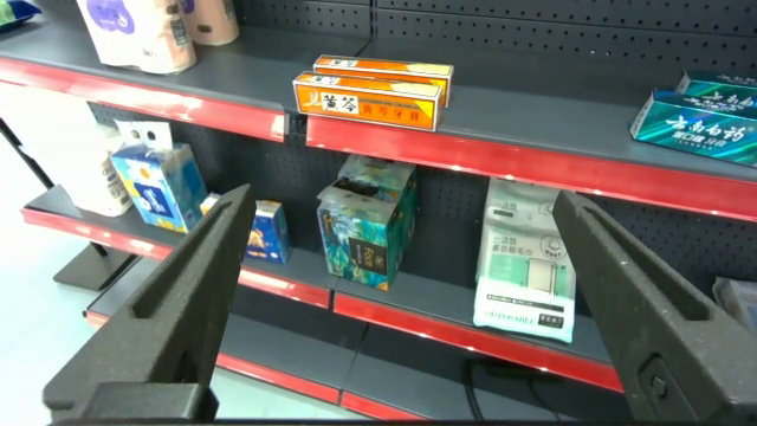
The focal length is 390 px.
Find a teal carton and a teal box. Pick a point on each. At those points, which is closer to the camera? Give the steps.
Teal carton: at (722, 88), depth ≈ 46.2 cm
Teal box: at (694, 124), depth ≈ 41.9 cm
Compare the depths: 41.9 < 46.2
Answer: teal box
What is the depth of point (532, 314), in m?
0.693
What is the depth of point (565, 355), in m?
0.678
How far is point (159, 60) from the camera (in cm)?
56.1
